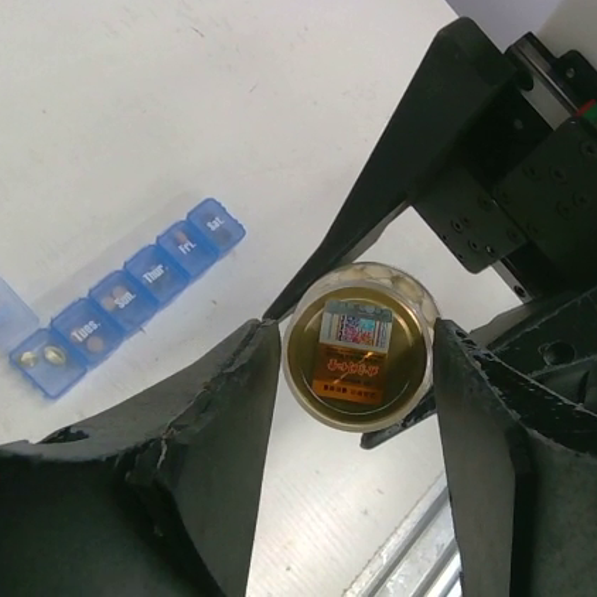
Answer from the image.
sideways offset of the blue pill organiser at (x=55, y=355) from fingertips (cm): 18.2 left
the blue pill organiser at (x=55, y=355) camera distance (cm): 33.6
